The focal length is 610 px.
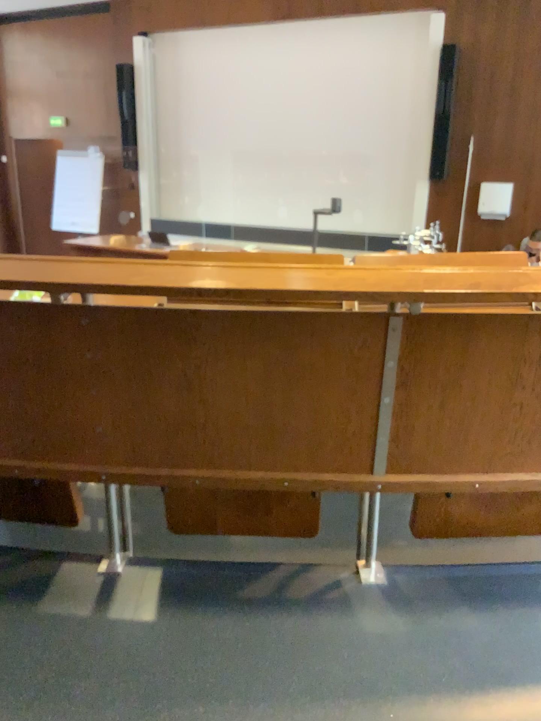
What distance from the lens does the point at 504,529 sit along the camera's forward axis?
5.74 feet

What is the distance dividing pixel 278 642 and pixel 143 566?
412mm

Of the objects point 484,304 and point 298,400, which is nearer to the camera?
point 484,304

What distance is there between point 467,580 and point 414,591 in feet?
0.50

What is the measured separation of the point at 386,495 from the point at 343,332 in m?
0.95

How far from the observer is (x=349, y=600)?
55.9 inches

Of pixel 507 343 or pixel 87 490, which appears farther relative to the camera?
pixel 87 490

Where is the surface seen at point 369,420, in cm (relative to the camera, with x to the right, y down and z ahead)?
(23, 15, 137)

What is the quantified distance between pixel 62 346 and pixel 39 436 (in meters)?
0.26

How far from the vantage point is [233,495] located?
1593mm

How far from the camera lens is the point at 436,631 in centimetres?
133

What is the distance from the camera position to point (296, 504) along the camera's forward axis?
159 cm

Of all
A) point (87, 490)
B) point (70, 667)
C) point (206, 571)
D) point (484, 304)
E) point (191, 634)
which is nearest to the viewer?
point (484, 304)

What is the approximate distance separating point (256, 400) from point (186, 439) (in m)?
0.20

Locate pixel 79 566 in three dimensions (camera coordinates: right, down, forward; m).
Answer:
(-0.48, 0.54, 1.53)

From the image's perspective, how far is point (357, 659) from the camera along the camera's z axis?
126cm

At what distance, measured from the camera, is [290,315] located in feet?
4.17

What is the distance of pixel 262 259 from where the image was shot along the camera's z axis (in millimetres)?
1224

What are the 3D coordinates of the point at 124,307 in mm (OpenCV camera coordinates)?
(-317, -99, 1323)

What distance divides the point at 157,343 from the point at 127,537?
0.81m

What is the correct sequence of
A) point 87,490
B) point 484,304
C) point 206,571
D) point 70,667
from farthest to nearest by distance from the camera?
point 87,490 > point 206,571 > point 70,667 > point 484,304

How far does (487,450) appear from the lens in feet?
4.66
